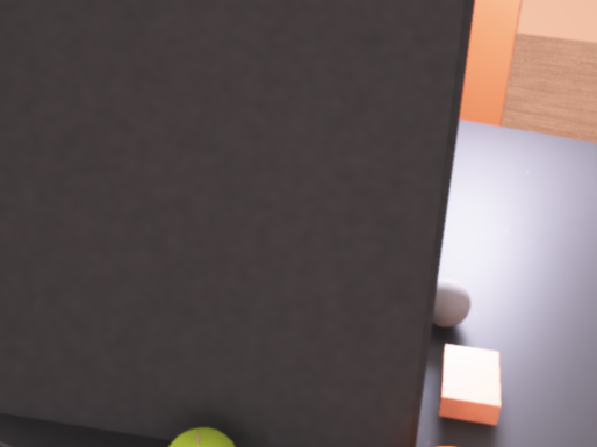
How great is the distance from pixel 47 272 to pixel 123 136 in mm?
157

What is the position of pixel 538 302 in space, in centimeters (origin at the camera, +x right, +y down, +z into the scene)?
(30.0, 9.9, 82.4)

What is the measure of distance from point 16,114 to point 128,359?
0.767ft

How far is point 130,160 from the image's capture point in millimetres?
491

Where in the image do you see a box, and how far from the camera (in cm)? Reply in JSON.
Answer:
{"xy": [470, 384], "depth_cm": 66.7}

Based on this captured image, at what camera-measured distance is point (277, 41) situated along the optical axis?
1.383ft

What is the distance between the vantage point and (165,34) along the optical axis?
0.435 metres

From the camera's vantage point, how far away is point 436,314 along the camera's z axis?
29.85 inches

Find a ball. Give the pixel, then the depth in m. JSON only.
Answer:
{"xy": [451, 303], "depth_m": 0.750}

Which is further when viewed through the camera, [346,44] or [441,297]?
[441,297]

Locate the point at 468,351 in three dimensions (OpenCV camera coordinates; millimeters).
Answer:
(182, 137, 709)

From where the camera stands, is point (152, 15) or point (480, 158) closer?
point (152, 15)

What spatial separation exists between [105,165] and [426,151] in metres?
0.235

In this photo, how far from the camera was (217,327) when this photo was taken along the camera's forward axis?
558 millimetres

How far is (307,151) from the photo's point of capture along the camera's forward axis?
18.00 inches

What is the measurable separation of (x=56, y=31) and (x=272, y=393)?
33.7cm

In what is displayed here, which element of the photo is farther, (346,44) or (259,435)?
(259,435)

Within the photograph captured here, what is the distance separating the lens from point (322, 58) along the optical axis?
42.1cm

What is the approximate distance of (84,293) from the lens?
56.8cm
